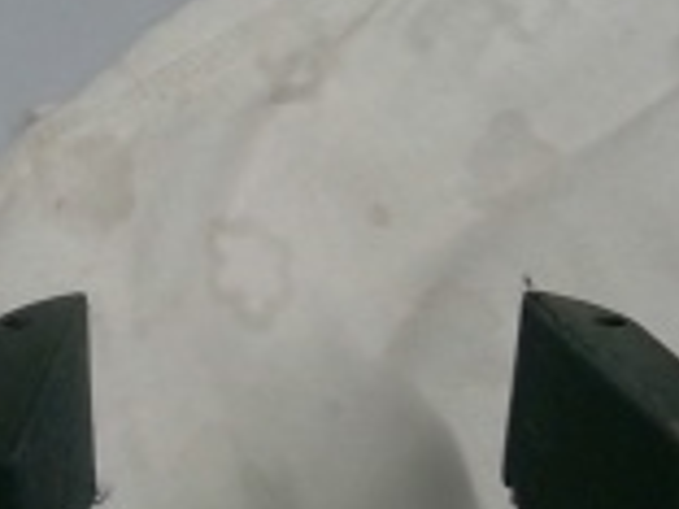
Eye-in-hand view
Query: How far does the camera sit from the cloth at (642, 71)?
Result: approx. 0.193 metres
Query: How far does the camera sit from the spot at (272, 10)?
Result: approx. 0.192 metres
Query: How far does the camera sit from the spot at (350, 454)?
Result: approx. 0.150 metres
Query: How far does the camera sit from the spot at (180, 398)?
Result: approx. 0.151 metres
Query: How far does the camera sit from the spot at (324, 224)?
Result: approx. 0.171 metres
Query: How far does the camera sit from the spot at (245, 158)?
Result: approx. 0.178 metres
